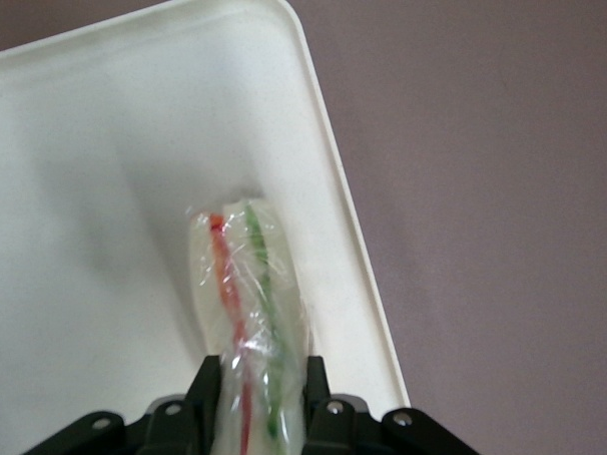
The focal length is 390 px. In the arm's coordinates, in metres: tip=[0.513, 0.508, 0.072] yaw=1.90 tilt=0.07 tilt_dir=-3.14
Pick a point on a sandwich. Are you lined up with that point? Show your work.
Sandwich: at (248, 312)
Where the gripper would land: (266, 373)
Error right in the image ~ -0.006 m
Error up in the image ~ 0.025 m
Image right, in the arm's axes = (cos(yaw), sin(yaw)) = (cos(1.90), sin(1.90)) = (-0.323, 0.946)
Image up, in the arm's axes = (-sin(yaw), cos(yaw)) = (-0.946, -0.323)
Move = error right * image right + error up * image up = -0.006 * (-0.323, 0.946) + 0.025 * (-0.946, -0.323) = (-0.022, -0.014) m
New position = tip + move = (0.513, 0.508) + (-0.022, -0.014) = (0.491, 0.494) m
Distance to move = sqrt((-0.022)**2 + (-0.014)**2) = 0.026 m
Lined up (within 0.02 m)? 0.026 >= 0.02, so no
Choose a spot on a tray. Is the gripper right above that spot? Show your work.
Tray: at (87, 180)
Where the gripper would land: (266, 373)
Error right in the image ~ -0.106 m
Error up in the image ~ 0.086 m
Image right, in the arm's axes = (cos(yaw), sin(yaw)) = (cos(1.90), sin(1.90)) = (-0.323, 0.946)
Image up, in the arm's axes = (-sin(yaw), cos(yaw)) = (-0.946, -0.323)
Move = error right * image right + error up * image up = -0.106 * (-0.323, 0.946) + 0.086 * (-0.946, -0.323) = (-0.047, -0.128) m
New position = tip + move = (0.513, 0.508) + (-0.047, -0.128) = (0.466, 0.380) m
Distance to move = sqrt((-0.047)**2 + (-0.128)**2) = 0.136 m
Lined up (within 0.02 m)? 0.136 >= 0.02, so no
